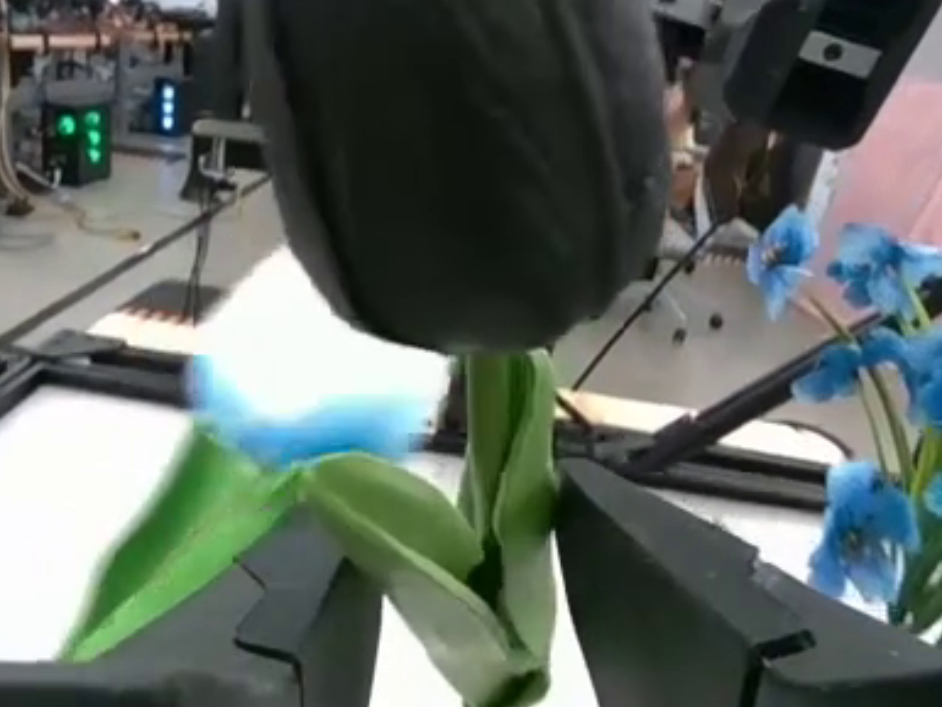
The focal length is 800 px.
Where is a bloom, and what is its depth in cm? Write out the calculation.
Pixel: (784, 250)
Endpoints: (759, 288), (808, 221)
Apparent span = √((808 − 759)² + (288 − 221)²) = 83 px
True span ≈ 2.5 cm
Distance = focal length × true span ÷ apparent span = 800 × 2.5 ÷ 83 = 24.1 cm
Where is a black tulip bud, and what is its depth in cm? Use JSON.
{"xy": [456, 69], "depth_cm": 6.3}
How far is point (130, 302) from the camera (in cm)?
325.6
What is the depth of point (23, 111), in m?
4.660
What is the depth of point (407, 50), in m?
0.063
